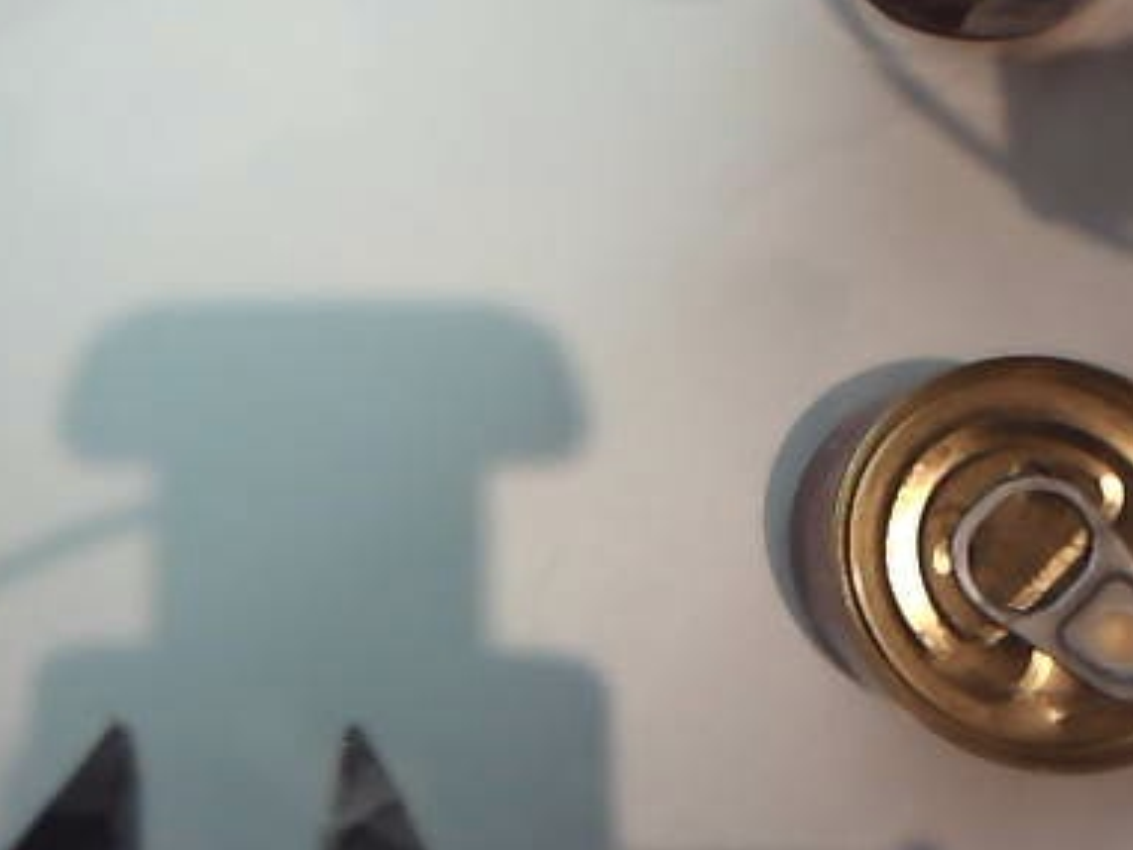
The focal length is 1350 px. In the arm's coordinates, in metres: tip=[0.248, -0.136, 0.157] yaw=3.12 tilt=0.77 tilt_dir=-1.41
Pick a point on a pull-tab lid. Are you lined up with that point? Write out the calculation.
Pull-tab lid: pixel (1045, 545)
Going straight down, the gripper lands at: (441, 672)
Offset right in the image ≈ 0.085 m
Offset up in the image ≈ 0.021 m
Image right, in the arm's axes = (cos(yaw), sin(yaw)) = (cos(3.12), sin(3.12)) = (-1.000, 0.022)
Image up, in the arm's axes = (-sin(yaw), cos(yaw)) = (-0.022, -1.000)
Move = offset right × image right + offset up × image up = 0.085 × (-1.000, 0.022) + 0.021 × (-0.022, -1.000) = (-0.085, -0.019) m
New position = tip + move = (0.248, -0.136) + (-0.085, -0.019) = (0.163, -0.155) m
Length of the move = √((-0.085)² + (-0.019)²) = 0.087 m
Lined up (within 0.02 m)? 0.087 ≥ 0.02, so no
